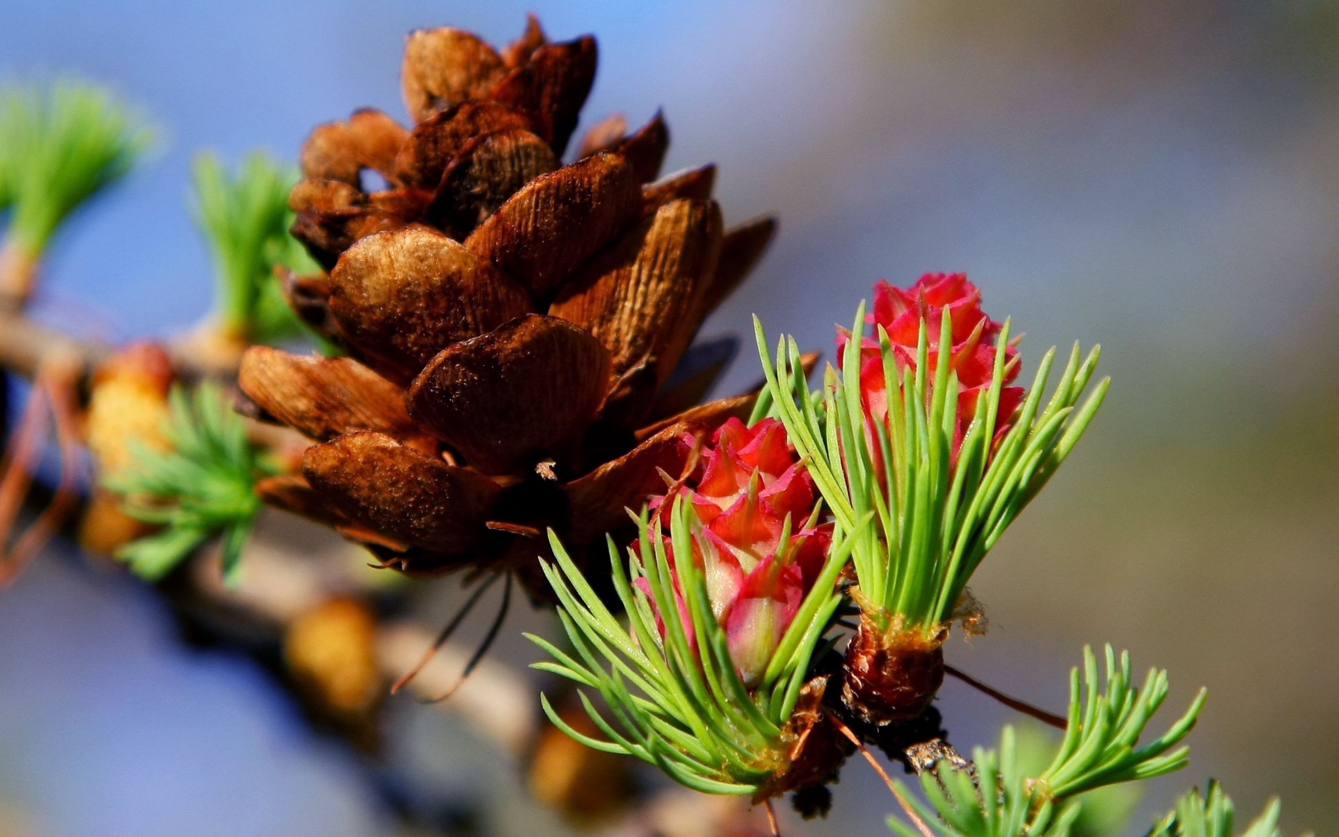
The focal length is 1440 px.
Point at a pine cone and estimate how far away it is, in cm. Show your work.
Position in the image: (497, 315)
Edges: (429, 572), (561, 46)
Apparent size = sqrt((561 - 429)^2 + (572 - 46)^2) = 542 px
Physical size ≈ 2.7 cm
Depth = focal length * physical size / apparent size = 1440 * 2.7 / 542 = 7.2 cm
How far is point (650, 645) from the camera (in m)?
0.061
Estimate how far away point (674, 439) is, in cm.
6.8
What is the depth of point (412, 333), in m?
0.069
